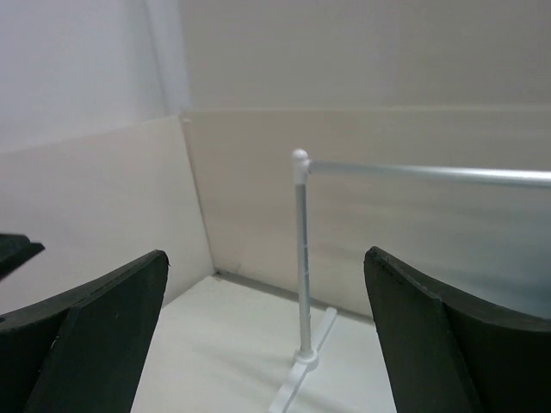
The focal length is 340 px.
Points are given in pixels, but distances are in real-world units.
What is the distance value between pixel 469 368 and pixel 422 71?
0.765 meters

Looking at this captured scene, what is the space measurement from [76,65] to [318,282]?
2.838 ft

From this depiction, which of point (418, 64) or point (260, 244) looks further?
point (260, 244)

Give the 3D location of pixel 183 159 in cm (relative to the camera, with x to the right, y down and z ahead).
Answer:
(-30.1, -15.9, 109.6)

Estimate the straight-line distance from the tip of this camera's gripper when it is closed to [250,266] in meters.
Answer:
1.027

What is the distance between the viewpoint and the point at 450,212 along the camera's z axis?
29.70 inches

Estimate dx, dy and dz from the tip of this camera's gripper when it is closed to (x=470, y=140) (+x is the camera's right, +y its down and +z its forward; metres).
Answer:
(0.401, -0.159, 0.542)

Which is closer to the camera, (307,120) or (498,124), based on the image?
(498,124)

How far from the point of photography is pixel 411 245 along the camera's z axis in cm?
82.6

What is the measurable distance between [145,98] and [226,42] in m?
0.285

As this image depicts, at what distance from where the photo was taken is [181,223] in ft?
3.689

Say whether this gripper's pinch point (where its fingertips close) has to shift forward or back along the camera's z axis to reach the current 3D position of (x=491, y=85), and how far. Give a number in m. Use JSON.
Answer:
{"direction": "forward", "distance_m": 0.506}

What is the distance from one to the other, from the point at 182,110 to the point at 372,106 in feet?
1.977

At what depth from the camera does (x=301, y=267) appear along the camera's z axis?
70.8 centimetres

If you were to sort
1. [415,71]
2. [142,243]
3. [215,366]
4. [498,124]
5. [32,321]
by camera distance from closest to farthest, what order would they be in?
[32,321]
[498,124]
[415,71]
[215,366]
[142,243]

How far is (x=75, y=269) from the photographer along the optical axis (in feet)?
2.865

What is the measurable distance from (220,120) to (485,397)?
1029 millimetres

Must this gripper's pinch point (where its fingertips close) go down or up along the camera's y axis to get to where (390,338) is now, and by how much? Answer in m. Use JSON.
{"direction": "down", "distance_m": 0.026}

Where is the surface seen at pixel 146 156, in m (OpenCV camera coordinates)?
(-0.380, -0.154, 0.990)

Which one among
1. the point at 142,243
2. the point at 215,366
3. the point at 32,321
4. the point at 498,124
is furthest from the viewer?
the point at 142,243

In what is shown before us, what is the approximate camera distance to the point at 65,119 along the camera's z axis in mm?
824

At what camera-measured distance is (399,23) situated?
0.702 m

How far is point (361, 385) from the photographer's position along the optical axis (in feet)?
2.425

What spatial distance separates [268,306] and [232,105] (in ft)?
2.001

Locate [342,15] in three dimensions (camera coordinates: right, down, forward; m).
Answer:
(0.146, -0.435, 0.756)

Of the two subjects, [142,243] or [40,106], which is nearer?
[40,106]

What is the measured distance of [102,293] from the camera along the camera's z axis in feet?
0.308
